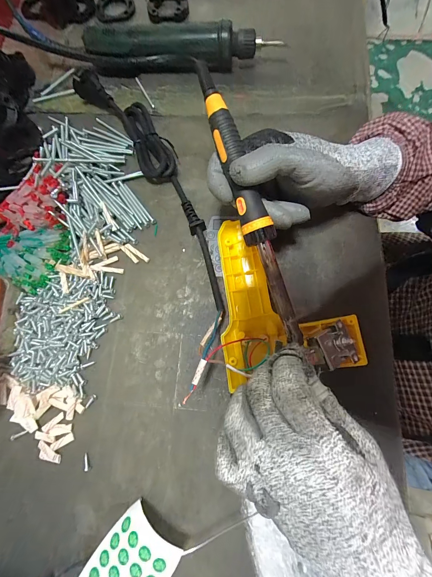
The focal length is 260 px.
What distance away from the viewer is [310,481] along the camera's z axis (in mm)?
135

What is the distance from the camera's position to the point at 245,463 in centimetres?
15.4

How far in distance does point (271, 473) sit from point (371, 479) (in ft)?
0.167

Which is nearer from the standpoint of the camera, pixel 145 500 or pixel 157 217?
pixel 145 500

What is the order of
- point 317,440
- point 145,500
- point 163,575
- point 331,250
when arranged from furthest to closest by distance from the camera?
point 331,250, point 145,500, point 163,575, point 317,440

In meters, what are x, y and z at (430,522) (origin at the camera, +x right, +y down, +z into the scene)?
(0.670, 0.732, 0.824)

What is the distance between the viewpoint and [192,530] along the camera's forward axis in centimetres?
21.9

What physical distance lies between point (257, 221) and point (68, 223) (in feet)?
0.683

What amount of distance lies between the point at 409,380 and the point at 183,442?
29.7cm

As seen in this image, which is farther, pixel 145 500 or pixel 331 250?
pixel 331 250

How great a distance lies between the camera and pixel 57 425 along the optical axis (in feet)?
0.798

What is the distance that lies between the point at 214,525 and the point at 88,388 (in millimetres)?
162

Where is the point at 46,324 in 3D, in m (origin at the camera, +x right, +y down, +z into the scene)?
(-0.167, 0.036, 0.258)

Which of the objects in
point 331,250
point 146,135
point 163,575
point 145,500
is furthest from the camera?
point 146,135

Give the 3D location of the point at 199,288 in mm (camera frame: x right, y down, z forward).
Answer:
(-17, 0, 272)

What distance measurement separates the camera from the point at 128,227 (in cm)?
29.2

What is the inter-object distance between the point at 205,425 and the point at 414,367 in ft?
0.915

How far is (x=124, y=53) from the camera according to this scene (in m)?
0.341

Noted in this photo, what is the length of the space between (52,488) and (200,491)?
0.133m

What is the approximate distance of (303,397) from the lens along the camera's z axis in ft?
0.459

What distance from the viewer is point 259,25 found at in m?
0.457

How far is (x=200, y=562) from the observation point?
212 millimetres

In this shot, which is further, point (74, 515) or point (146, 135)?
point (146, 135)
